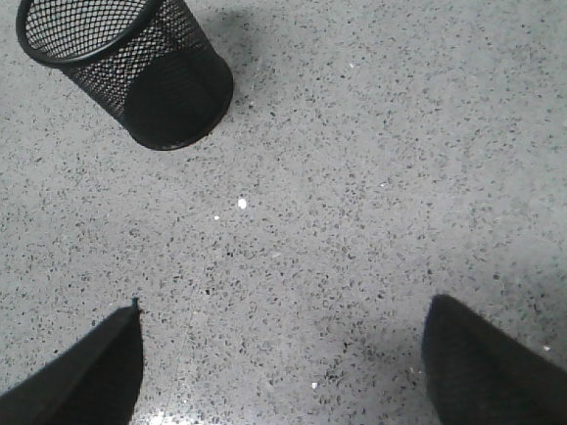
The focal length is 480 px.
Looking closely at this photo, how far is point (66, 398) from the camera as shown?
0.076m

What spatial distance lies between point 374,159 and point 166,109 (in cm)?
12.5

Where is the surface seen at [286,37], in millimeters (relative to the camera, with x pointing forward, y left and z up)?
(327, -2, 119)

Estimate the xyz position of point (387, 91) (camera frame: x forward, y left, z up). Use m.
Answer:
(0.289, -0.063, 0.073)

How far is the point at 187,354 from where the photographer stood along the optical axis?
0.859ft

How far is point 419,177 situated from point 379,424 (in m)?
0.127

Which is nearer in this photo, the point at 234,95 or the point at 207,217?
the point at 207,217

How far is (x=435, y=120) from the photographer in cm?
27.2

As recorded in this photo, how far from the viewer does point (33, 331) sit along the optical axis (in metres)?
0.295

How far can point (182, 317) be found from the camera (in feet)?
0.888

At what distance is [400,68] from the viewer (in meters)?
0.292

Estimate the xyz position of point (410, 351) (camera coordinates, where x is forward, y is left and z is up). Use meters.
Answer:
(0.231, -0.061, -0.066)

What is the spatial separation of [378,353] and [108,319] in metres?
0.161

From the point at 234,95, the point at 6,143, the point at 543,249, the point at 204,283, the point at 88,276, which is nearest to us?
the point at 543,249

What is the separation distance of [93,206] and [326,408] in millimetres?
196

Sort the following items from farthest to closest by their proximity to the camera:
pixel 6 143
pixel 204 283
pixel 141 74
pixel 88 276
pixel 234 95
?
pixel 6 143 > pixel 234 95 > pixel 88 276 > pixel 204 283 > pixel 141 74

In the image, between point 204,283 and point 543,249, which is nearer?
point 543,249

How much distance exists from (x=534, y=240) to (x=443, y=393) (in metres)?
0.158

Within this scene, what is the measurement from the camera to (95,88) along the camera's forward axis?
0.258 m

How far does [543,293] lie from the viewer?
22.4 centimetres

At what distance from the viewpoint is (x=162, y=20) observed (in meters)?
0.239

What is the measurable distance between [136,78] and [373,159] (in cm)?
13.7

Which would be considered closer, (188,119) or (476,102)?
(476,102)
